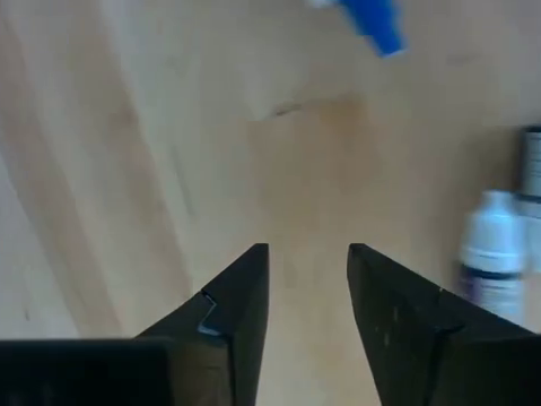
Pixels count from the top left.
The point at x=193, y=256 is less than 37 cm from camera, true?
yes

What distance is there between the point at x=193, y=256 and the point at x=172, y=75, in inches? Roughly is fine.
3

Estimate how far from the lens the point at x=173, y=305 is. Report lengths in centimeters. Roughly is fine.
17

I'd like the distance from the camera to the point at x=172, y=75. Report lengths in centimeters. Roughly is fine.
14

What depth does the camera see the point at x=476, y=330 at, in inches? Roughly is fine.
2

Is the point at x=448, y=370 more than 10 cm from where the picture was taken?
no

